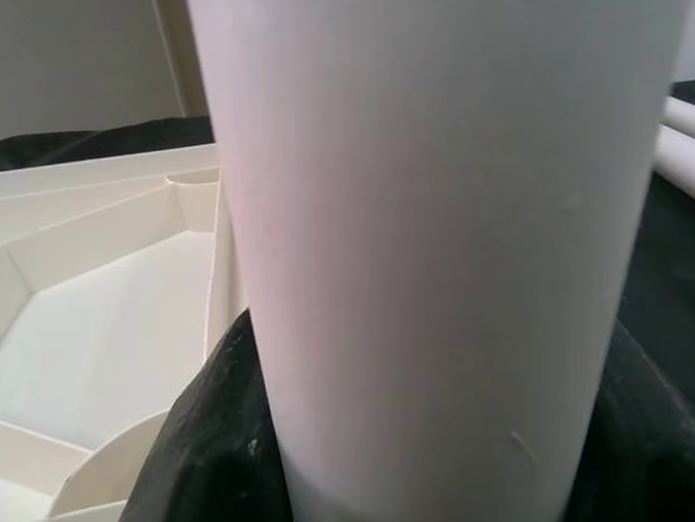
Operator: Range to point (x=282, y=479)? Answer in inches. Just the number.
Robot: 2.5
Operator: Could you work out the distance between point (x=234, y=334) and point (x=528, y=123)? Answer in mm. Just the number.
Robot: 50
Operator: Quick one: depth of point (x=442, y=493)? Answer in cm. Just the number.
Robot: 5.6
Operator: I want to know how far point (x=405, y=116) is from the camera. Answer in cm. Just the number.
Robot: 4.4
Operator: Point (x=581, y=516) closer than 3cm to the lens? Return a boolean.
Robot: False
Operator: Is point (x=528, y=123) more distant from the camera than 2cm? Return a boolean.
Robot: True
